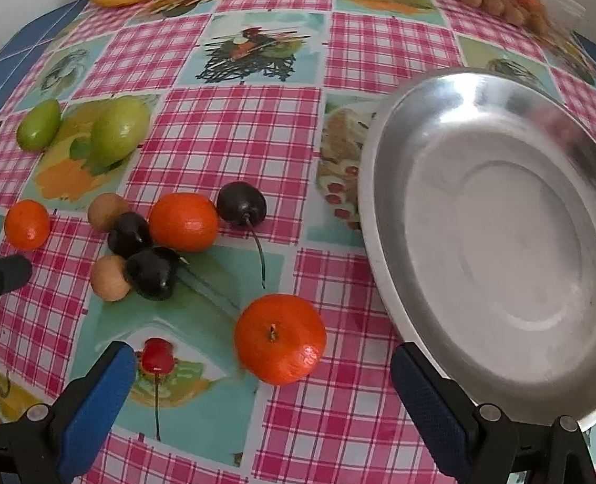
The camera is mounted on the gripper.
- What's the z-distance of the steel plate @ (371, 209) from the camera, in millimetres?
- Roughly 145 millimetres.
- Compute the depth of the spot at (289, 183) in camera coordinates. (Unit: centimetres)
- Roughly 19 centimetres.
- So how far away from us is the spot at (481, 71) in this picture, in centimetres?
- Roughly 18 centimetres.
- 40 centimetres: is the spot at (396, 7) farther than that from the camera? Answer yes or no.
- No.
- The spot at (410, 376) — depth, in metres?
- Roughly 0.09 metres.
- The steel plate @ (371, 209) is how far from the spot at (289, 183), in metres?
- Roughly 0.06 metres.
